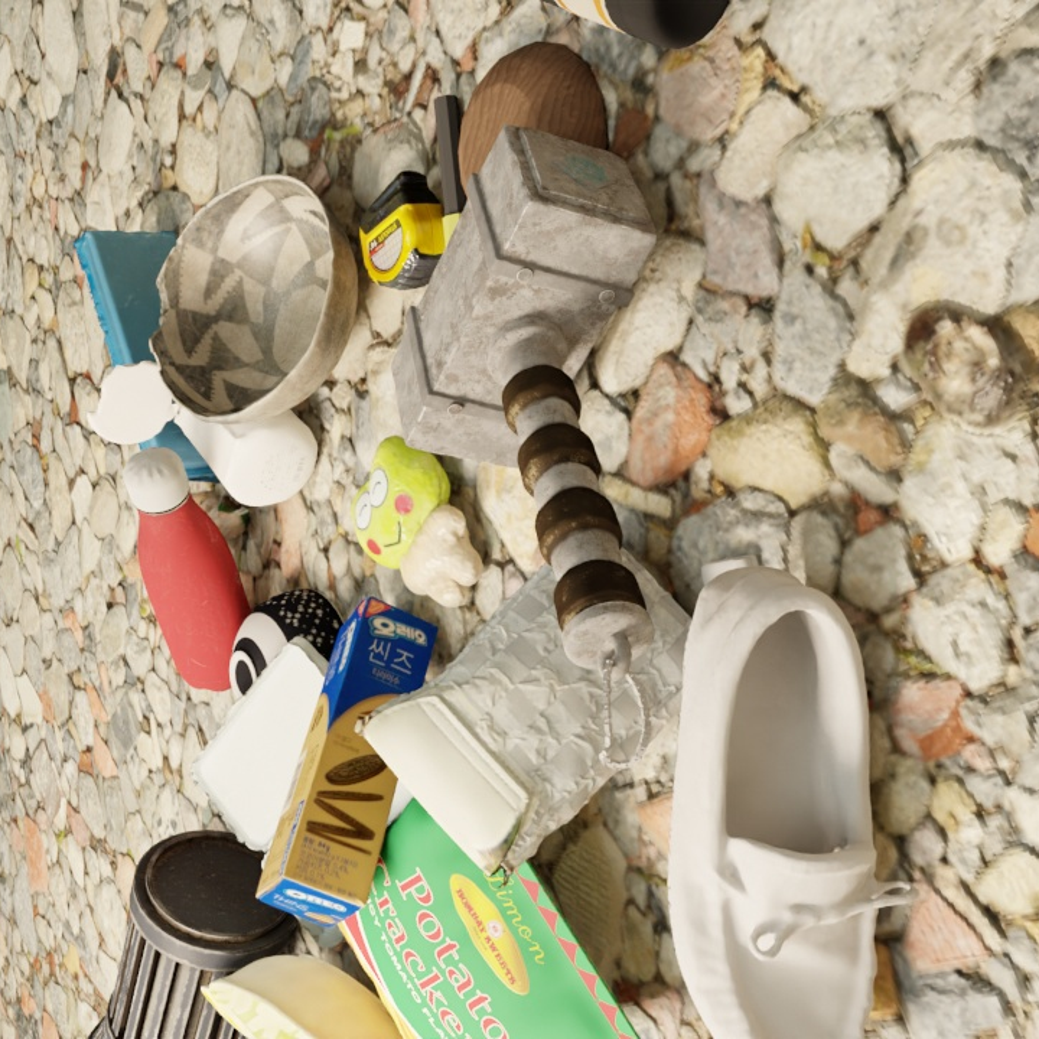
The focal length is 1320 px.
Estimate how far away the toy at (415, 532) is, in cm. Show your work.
Edge pixels: (350, 508), (482, 567)
True span across the view ≈ 9.5 cm
Span in the image = √((482 − 350)² + (567 − 508)²) = 145 px
Depth = focal length × true span / span in the image = 1320 × 9.5 / 145 = 86.5 cm
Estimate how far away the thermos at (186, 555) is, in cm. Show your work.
Edge pixels: (150, 448), (226, 690)
True span across the view ≈ 19.7 cm
Span in the image = √((226 − 150)² + (690 − 448)²) = 254 px
Depth = focal length × true span / span in the image = 1320 × 19.7 / 254 = 102.4 cm
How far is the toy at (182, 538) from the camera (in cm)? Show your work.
Edge pixels: (136, 532), (242, 532)
True span across the view ≈ 8.8 cm
Span in the image = 242 − 136 = 106 px
Depth = focal length × true span / span in the image = 1320 × 8.8 / 106 = 109.6 cm
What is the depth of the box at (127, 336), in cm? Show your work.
Edge pixels: (151, 232), (191, 479)
True span across the view ≈ 21.0 cm
Span in the image = √((191 − 151)² + (479 − 232)²) = 250 px
Depth = focal length × true span / span in the image = 1320 × 21.0 / 250 = 110.9 cm
